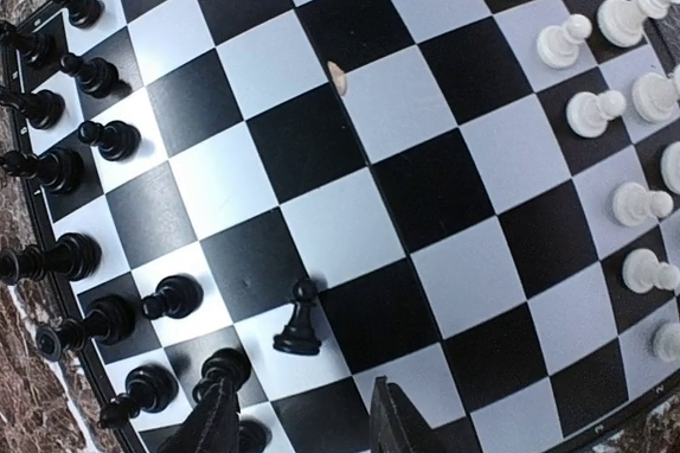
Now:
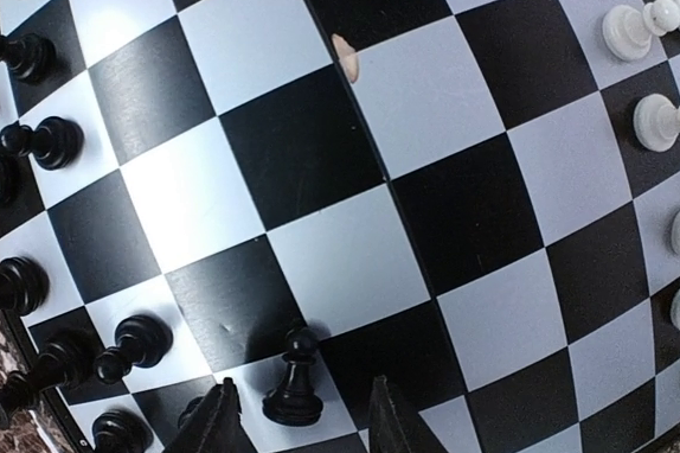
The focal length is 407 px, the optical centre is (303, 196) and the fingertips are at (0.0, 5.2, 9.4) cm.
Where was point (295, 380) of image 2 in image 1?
[299, 316]
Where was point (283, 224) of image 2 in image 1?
[292, 199]
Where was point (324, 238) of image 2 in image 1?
[322, 209]
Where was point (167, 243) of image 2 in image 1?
[202, 217]
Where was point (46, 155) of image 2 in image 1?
[110, 149]
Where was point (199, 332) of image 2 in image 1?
[224, 287]
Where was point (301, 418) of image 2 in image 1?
[305, 348]
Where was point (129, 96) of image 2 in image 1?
[177, 107]
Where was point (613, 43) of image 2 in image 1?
[544, 55]
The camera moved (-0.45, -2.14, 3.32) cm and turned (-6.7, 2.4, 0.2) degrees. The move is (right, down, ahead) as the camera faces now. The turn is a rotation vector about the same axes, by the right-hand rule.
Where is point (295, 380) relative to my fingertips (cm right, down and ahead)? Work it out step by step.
Match in image 1: (299, 316)
Lens distortion: significant, but it mostly cancels in the depth
Corrected for the turn = (299, 316) rotated by (6.7, -2.4, -0.2) degrees = (283, 266)
Parallax in y = 266 - 380 = -114 px
Pixels from centre = 266 - 196 = 70 px
Depth = (focal length × move down - pixels from centre × move ahead) / parallax = (407 × (-2.14) - 70 × 3.32) / (-114) = (-870.98 - 232.4) / (-114) = -1103.38 / (-114) = 9.7 cm
Right of the camera ≈ -0.2 cm
Down from the camera ≈ 4.7 cm
From the fingertips = (right, down, depth) - fingertips = (-0.2, 4.7, 9.7) - (0.0, 5.2, 9.4) = (-0.2, -0.5, 0.3) cm
Is that point where the fingertips would close? yes
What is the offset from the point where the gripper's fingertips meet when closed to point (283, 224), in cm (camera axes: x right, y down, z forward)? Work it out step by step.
Match in image 1: (292, 199)
Lens distortion: small
Corrected for the turn = (292, 199) rotated by (6.7, -2.4, -0.2) degrees = (275, 151)
Parallax in y = 151 - 224 = -73 px
Pixels from centre = 151 - 196 = -45 px
Depth = (focal length × move down - pixels from centre × move ahead) / parallax = (407 × (-2.14) - (-45) × 3.32) / (-73) = (-870.98 - (-149.4)) / (-73) = -721.58 / (-73) = 9.9 cm
Right of the camera = (x - centre x) × depth / focal length = (283 - 303) × 9.9 / 407 = -0.5 cm
Down from the camera = (y - centre y) × depth / focal length = (224 - 196) × 9.9 / 407 = 0.7 cm
From the fingertips = (right, down, depth) - fingertips = (-0.5, 0.7, 9.9) - (0.0, 5.2, 9.4) = (-0.5, -4.5, 0.5) cm
Is that point where the fingertips would close? no
